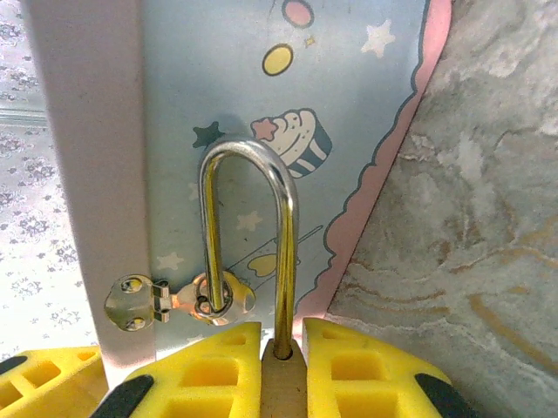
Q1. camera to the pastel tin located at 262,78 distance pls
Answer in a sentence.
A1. In this image, the depth of the pastel tin located at 262,78 is roughly 6.8 cm.

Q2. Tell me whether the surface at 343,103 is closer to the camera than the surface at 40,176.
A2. Yes

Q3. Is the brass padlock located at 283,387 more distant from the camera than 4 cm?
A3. Yes

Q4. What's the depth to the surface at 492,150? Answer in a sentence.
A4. Along the camera's viewing axis, the surface at 492,150 is 6.1 cm out.

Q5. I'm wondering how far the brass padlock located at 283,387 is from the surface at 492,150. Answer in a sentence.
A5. The Euclidean distance from the surface at 492,150 to the brass padlock located at 283,387 measures 6.4 cm.

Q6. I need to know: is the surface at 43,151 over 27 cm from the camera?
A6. Yes

